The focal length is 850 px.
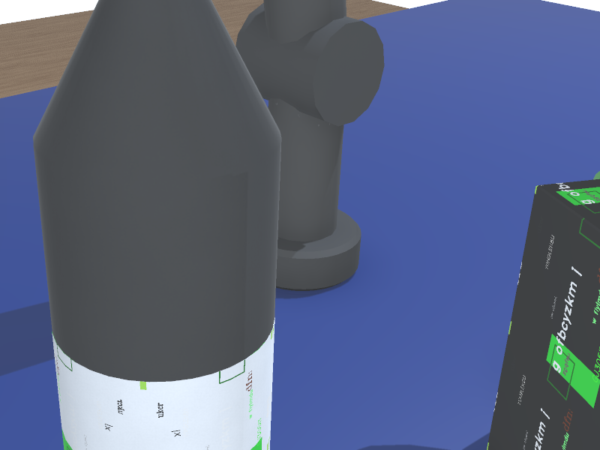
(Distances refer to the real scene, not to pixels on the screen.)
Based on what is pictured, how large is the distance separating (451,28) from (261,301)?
125.7cm

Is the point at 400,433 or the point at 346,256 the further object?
the point at 346,256

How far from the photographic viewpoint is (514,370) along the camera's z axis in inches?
17.36

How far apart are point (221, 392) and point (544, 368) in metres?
0.18

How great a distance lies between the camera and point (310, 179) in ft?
2.09

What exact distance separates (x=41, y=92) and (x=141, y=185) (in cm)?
85.8

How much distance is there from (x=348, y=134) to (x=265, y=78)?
378 mm

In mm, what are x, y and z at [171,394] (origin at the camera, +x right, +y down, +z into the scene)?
(-46, 61, 304)

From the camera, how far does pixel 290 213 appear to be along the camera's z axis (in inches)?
25.63

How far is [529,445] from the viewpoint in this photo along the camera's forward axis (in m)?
0.43

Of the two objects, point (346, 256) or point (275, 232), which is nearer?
point (275, 232)

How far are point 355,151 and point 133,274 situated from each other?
66.8 centimetres

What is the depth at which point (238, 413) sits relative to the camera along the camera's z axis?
12.76 inches

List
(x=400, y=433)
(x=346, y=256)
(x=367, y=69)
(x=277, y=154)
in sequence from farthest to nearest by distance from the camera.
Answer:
1. (x=346, y=256)
2. (x=367, y=69)
3. (x=400, y=433)
4. (x=277, y=154)

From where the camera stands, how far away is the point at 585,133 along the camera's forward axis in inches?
40.14

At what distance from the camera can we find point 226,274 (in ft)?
0.96

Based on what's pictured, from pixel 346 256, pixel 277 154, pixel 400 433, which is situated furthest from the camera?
pixel 346 256

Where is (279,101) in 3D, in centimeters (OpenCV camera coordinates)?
(-1.5, -9.0, 61.8)

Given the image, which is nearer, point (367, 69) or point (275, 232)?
point (275, 232)

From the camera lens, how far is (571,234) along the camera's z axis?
38.3 cm

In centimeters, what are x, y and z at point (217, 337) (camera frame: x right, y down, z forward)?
(-2.9, 4.0, 30.1)

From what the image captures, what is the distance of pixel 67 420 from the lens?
33.1 centimetres

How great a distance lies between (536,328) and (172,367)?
0.20 metres
